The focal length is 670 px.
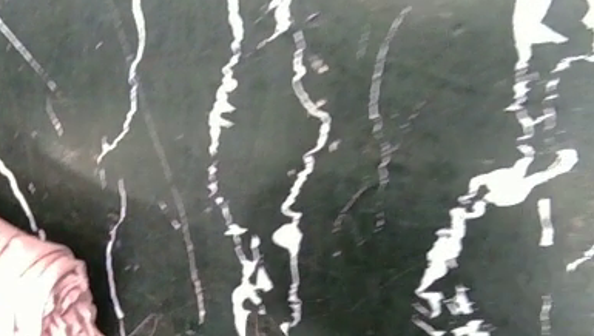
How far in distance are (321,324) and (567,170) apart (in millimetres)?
73

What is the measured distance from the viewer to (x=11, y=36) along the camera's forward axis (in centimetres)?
19.0

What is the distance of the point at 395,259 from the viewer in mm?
173

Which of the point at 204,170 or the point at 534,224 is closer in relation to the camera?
the point at 534,224

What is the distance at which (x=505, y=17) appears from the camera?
155 millimetres

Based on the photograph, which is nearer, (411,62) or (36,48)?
(411,62)

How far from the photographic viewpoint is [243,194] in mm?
181

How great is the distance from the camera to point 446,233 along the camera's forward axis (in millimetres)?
168

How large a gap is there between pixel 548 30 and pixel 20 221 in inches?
6.15

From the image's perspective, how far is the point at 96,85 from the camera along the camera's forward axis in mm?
186

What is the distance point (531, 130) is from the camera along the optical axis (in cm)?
15.8

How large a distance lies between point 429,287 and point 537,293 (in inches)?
1.01

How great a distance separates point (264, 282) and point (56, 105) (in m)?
0.079

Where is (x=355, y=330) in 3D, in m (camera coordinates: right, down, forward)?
(0.016, 0.044, 0.180)

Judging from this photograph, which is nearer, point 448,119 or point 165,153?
point 448,119

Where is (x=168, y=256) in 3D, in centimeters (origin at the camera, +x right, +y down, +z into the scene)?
(-3.8, 2.6, 19.1)

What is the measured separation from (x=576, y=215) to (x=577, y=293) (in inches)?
0.77

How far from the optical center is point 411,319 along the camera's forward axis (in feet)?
0.575

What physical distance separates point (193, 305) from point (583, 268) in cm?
10.4

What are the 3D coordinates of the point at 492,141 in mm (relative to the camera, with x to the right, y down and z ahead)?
(45, -6, 161)

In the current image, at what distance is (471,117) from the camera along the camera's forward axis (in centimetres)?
16.1
